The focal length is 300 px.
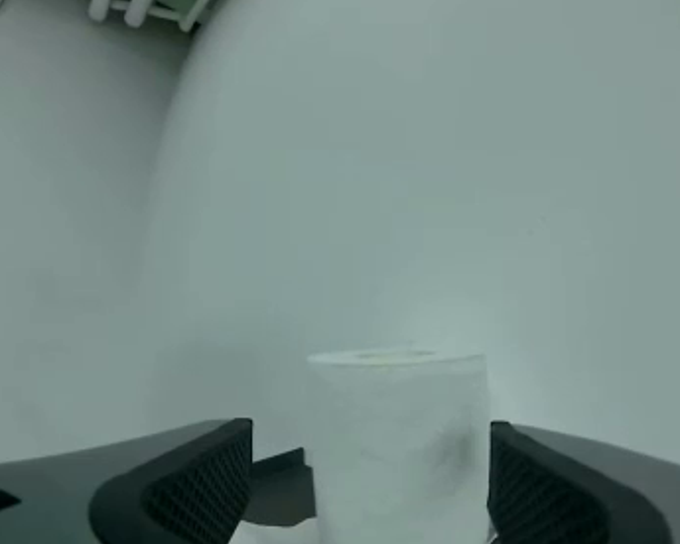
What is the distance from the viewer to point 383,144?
0.738ft

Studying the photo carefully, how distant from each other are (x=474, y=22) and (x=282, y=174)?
23.6 centimetres

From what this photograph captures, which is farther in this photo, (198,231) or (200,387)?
(198,231)

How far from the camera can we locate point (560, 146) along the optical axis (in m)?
0.13

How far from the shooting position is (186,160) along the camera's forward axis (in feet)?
2.11

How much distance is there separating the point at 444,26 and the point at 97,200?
1180 mm

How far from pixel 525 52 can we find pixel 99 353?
46.88 inches

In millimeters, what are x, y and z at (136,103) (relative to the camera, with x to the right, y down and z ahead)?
(-869, -708, 1042)

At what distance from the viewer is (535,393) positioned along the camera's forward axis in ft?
0.42

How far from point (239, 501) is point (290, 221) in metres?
0.25

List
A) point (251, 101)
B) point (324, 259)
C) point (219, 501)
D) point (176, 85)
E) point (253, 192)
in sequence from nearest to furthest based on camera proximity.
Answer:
point (219, 501) < point (324, 259) < point (253, 192) < point (251, 101) < point (176, 85)

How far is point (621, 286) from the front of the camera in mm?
107

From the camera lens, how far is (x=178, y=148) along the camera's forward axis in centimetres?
74.2

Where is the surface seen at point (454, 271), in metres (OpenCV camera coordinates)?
(0.069, -0.001, 0.171)

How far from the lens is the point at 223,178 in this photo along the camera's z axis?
446 mm

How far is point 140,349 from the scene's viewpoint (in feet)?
2.32

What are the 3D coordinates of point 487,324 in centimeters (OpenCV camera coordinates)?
(8.2, 2.9, 15.3)

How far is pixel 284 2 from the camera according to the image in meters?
0.45

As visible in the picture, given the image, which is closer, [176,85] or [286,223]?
[286,223]

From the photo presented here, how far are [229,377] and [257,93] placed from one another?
416 millimetres

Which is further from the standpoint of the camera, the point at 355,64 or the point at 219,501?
the point at 355,64

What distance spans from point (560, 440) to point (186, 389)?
51.9cm

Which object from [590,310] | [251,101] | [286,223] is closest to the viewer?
[590,310]
